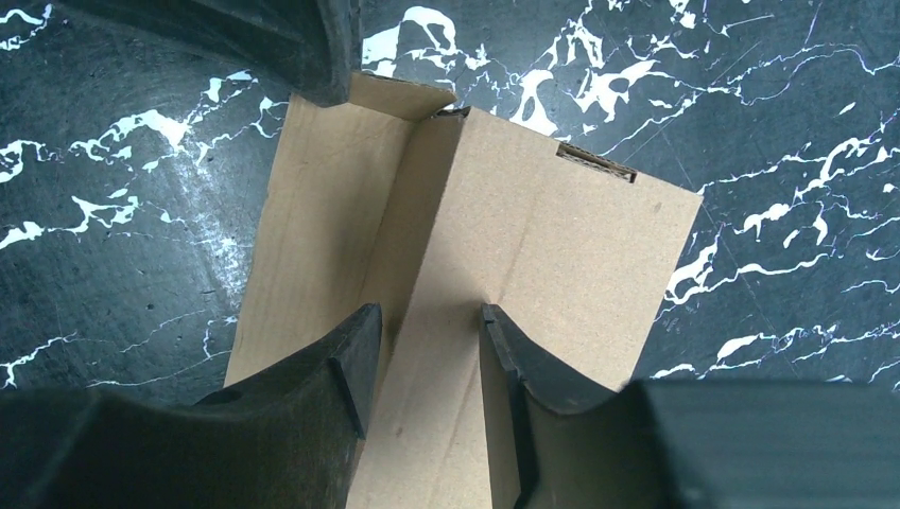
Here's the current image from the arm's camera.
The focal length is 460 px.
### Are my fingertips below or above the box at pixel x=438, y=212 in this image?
Below.

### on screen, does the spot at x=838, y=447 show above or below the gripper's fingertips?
Below.

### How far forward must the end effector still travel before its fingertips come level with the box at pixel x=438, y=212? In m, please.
0.015 meters.

